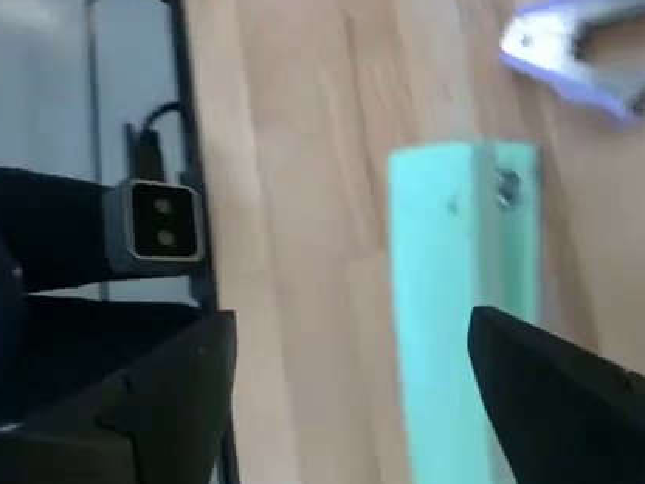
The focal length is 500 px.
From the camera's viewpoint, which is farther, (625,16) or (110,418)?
(625,16)

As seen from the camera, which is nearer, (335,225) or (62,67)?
(335,225)

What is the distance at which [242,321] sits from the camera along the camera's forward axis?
0.886 ft

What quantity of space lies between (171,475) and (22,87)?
8.736 ft

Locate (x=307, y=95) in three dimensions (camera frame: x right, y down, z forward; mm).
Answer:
(-8, -72, 247)

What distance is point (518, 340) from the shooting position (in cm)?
8.7

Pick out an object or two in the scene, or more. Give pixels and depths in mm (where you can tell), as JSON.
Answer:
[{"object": "purple staple remover", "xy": [544, 36], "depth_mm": 165}, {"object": "mint-green stapler", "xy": [465, 317]}]

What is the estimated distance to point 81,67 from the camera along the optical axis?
1883mm

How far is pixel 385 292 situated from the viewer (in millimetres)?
215

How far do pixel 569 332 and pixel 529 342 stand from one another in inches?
3.84

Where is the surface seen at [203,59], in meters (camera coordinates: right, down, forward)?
(-0.072, -0.110, 0.299)

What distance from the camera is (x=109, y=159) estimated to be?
1719 millimetres

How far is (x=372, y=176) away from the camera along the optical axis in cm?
22.1

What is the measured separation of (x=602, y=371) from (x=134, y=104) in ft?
5.799

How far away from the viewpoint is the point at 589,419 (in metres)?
0.069

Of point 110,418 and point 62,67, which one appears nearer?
point 110,418

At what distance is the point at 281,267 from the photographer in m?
0.254

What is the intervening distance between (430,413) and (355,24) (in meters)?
0.171
